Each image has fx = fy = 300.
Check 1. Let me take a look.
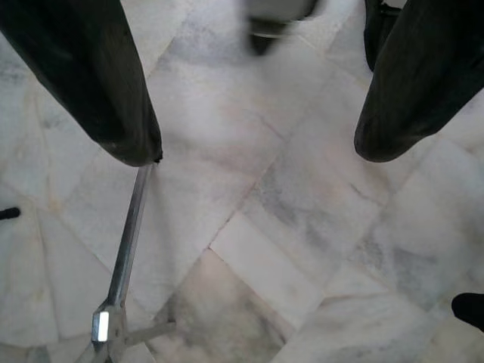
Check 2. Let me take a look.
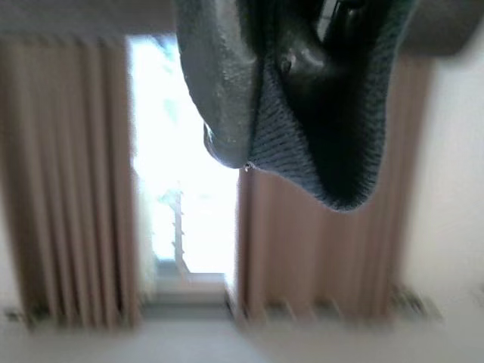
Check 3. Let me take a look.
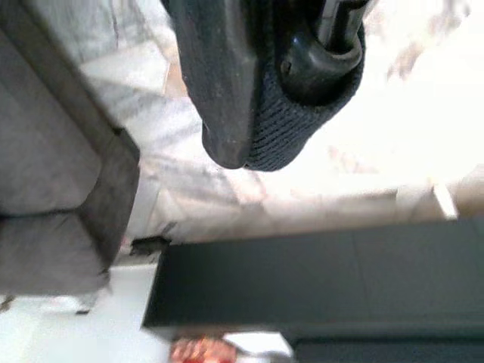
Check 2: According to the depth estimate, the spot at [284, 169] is 7 cm from the camera.
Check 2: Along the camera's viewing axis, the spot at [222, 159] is 8 cm out.
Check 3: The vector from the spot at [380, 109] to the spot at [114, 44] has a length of 81 cm.
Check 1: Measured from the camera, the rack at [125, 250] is 44 cm away.
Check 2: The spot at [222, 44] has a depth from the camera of 6 cm.
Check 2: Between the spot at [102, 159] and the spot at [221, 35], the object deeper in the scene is the spot at [102, 159].
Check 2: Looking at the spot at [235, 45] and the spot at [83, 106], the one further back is the spot at [83, 106].
